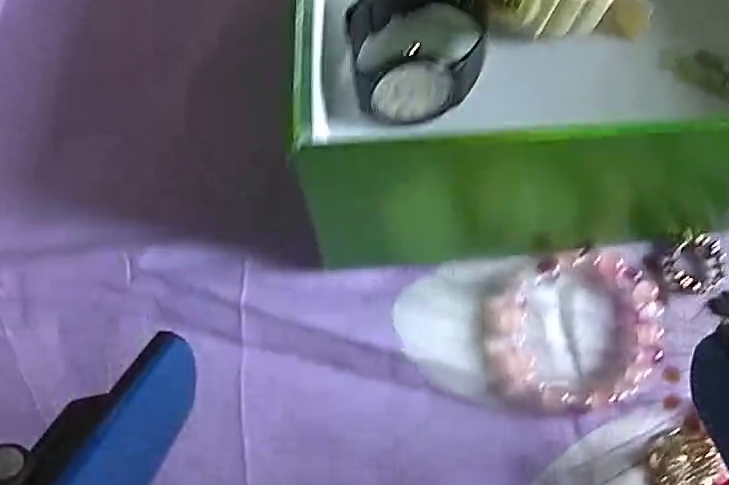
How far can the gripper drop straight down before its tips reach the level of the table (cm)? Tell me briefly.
I'd estimate 6 centimetres.
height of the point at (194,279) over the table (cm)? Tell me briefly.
Its height is 0 centimetres.
